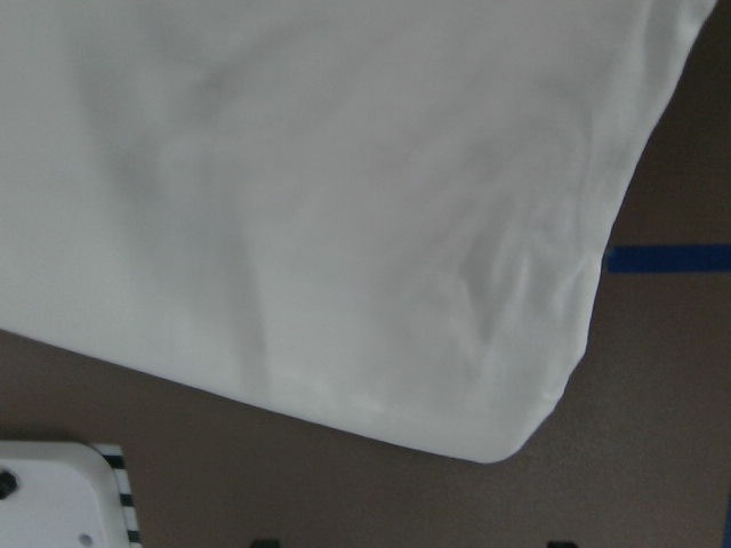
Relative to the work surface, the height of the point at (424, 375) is 0.0 cm.
